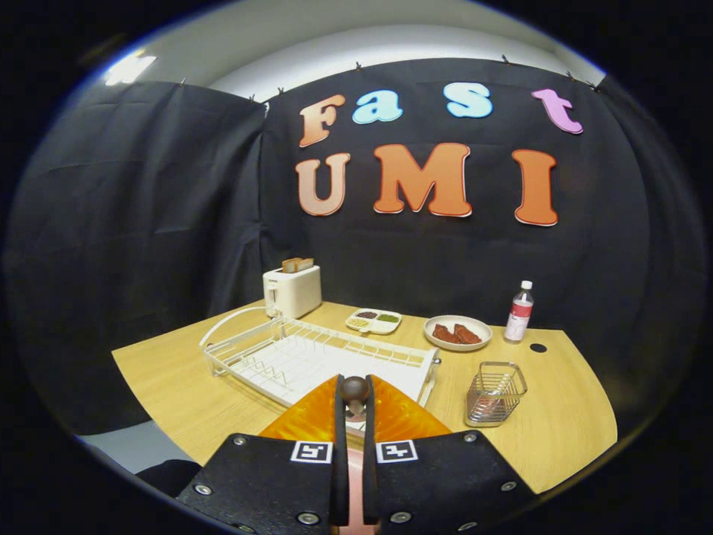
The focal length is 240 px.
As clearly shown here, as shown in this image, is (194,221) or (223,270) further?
(223,270)

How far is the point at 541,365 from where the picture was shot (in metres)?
0.392

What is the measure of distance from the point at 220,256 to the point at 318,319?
0.602m

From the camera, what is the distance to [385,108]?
29.35 inches

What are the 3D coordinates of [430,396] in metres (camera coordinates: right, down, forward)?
(0.132, 0.260, 0.360)

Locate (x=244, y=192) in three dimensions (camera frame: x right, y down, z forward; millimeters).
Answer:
(-515, -402, 996)

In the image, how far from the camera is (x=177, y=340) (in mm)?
484

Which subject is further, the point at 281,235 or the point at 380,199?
the point at 281,235

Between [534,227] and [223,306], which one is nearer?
[534,227]

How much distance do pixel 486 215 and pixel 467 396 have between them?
1.950 ft

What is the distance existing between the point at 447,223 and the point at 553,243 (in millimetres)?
369

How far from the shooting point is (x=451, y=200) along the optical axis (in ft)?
2.334

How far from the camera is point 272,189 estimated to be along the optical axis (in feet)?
3.427

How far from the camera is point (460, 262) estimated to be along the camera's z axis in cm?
73.1

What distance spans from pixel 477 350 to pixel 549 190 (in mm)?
604

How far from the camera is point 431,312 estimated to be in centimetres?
79.6

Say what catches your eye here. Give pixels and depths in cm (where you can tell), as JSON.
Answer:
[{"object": "bottle", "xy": [519, 312], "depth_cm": 51.0}, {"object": "toaster", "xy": [292, 290], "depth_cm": 65.7}, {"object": "pale wooden worktop", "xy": [190, 386], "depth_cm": 33.1}, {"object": "orange plate", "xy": [309, 416], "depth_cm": 8.6}, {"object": "spoon", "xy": [355, 388], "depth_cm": 10.9}, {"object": "wire basket", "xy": [495, 392]}]

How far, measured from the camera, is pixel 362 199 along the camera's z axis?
2.793 feet
